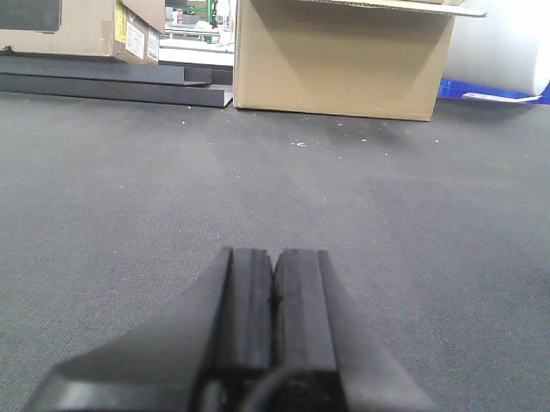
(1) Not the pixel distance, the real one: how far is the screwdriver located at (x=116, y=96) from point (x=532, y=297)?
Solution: I can't answer that: there isn't a screwdriver in the photo.
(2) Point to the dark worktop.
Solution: (x=130, y=215)
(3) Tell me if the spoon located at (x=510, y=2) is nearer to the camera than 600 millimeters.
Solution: This image doesn't seem to have a spoon in it.
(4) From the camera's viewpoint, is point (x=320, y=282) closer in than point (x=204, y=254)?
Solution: yes
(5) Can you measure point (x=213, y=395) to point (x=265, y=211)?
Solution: roughly 410 millimeters
